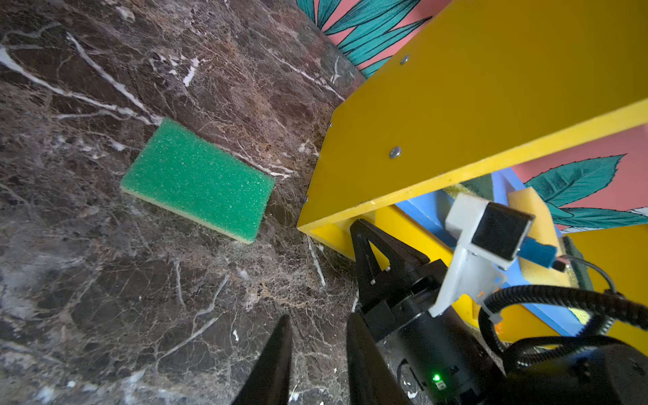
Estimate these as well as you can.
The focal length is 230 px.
Query: If you stretched a string from the bright green sponge @ (198, 179) straight to the marble table @ (105, 280), how long would it be?
a) 37.3 cm
b) 9.6 cm
c) 18.9 cm
d) 73.6 cm
Result: b
Query: Estimate depth: the bright green sponge @ (198, 179).
a) 42.2 cm
b) 20.6 cm
Result: b
Query: checking depth order, the marble table @ (105, 280) or pixel (265, 57) nearer the camera?
a) the marble table @ (105, 280)
b) pixel (265, 57)
Result: a
Query: How far is pixel (416, 84) from where the picture was taken?
a) 20.7 cm
b) 31.7 cm
c) 13.5 cm
Result: a
Query: Now determine: pixel (346, 38) or pixel (481, 253), which is farther from the camera?
a) pixel (481, 253)
b) pixel (346, 38)
Result: b
Query: Which is further into the scene, pixel (541, 381) or pixel (230, 58)?
a) pixel (541, 381)
b) pixel (230, 58)
Result: b
